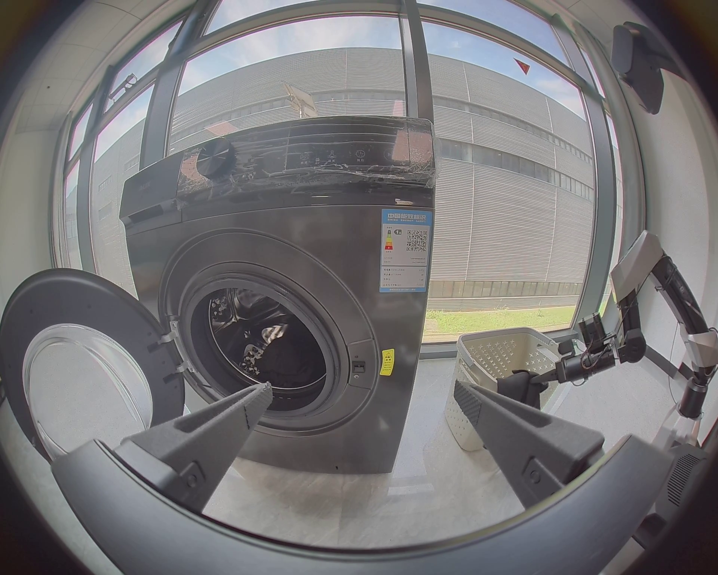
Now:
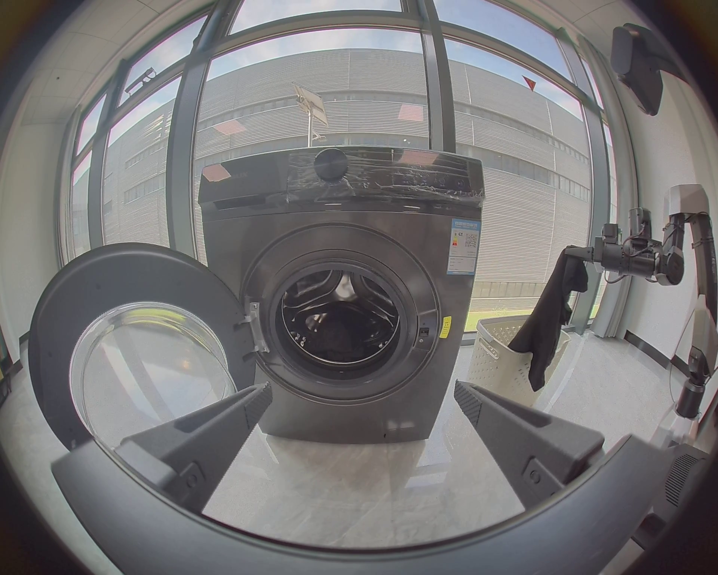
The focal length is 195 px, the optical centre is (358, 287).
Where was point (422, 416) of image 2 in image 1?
[377, 452]
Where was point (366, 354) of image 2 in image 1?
[310, 378]
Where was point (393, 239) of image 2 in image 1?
[296, 245]
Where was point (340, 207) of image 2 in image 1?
[228, 210]
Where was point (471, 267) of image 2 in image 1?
[420, 280]
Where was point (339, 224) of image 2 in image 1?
[230, 230]
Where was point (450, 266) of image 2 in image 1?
[384, 281]
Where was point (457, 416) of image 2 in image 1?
[432, 444]
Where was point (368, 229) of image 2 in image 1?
[263, 234]
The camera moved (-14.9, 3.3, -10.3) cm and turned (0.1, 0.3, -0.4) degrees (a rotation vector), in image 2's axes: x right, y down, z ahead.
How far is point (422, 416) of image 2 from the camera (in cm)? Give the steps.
Same point in image 1: (377, 452)
Lens distortion: too large to triangulate
Depth by eye ≈ 50.4 cm
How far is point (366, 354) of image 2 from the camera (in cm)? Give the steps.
Same point in image 1: (310, 378)
Lens distortion: too large to triangulate
Depth by eye ≈ 56.4 cm
